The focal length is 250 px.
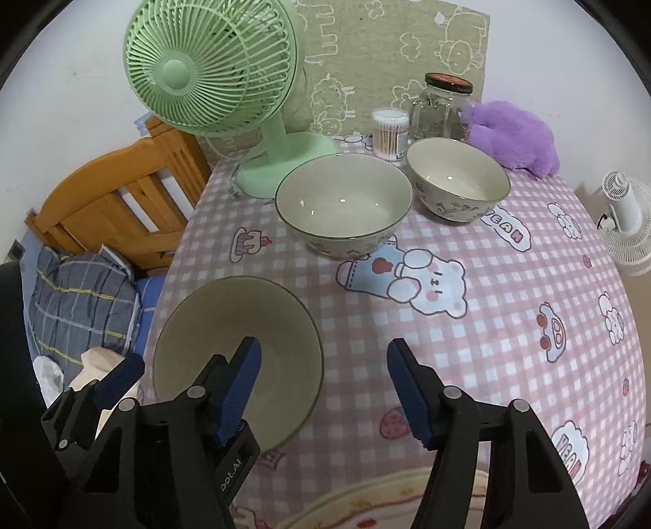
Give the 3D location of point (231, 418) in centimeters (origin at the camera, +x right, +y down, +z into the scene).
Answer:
(-3.2, 4.8, 7.3)

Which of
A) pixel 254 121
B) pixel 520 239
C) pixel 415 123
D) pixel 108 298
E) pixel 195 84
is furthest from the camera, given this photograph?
pixel 108 298

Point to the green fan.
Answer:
[212, 65]

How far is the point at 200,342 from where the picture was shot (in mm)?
176

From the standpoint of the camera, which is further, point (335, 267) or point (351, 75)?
point (351, 75)

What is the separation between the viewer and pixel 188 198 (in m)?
0.49

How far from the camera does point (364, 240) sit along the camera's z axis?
0.19 meters

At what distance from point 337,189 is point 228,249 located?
0.488ft

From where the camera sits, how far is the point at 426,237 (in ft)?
0.87

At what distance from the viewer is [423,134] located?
1.018 feet

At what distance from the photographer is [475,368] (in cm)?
18.5

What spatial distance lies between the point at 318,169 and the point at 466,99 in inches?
9.79

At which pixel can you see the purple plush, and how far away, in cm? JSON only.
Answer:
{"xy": [513, 138], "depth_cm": 28.3}

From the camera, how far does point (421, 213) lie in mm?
287

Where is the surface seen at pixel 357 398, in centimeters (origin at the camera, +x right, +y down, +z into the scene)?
(2.8, 9.8, 19.0)

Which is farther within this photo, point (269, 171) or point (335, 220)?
point (269, 171)

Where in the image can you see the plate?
(366, 505)

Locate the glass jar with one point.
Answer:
[444,106]

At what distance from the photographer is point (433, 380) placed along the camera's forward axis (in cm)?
8.0

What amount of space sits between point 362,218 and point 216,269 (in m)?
0.18

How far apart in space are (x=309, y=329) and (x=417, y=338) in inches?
4.35
